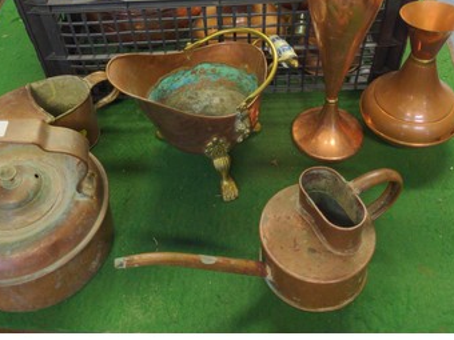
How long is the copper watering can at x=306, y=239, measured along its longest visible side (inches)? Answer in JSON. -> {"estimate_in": 11.6}
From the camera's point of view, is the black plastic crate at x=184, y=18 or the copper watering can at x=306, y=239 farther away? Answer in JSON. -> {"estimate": "black plastic crate"}
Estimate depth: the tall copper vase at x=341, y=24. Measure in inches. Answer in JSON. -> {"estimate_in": 30.0}
